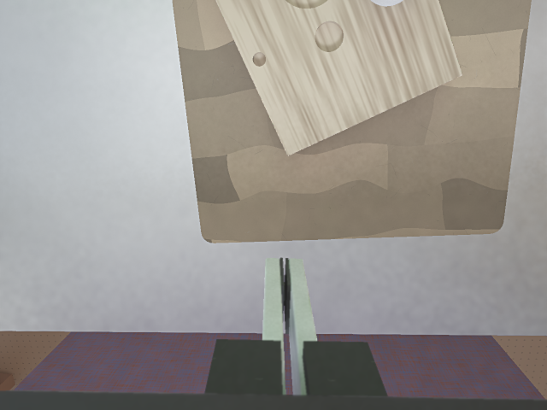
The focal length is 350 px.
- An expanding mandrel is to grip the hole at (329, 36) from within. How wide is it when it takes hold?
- Approximately 22 millimetres.
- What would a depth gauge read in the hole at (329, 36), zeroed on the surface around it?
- Approximately 5 millimetres.
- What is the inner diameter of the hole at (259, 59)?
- Approximately 11 millimetres.
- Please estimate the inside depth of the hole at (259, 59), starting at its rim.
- Approximately 6 millimetres.
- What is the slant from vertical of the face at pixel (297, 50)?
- Approximately 90 degrees.
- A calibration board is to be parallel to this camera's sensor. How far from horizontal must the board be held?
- Approximately 16 degrees.
